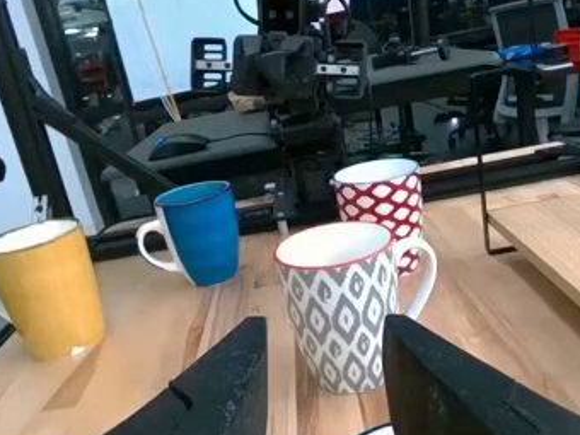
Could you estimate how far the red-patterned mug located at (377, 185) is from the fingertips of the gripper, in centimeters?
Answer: 41.3 centimeters
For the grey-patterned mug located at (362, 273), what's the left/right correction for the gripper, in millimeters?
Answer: 44 millimeters to the right
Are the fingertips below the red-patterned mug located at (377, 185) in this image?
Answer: yes
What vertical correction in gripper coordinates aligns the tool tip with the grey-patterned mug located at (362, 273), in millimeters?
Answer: 86 millimeters down
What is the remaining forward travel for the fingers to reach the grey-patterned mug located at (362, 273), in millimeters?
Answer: 230 millimeters
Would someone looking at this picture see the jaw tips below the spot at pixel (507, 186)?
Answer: yes
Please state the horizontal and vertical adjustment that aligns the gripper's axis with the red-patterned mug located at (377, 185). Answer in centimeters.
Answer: 8.1 centimeters to the right, 7.1 centimeters down
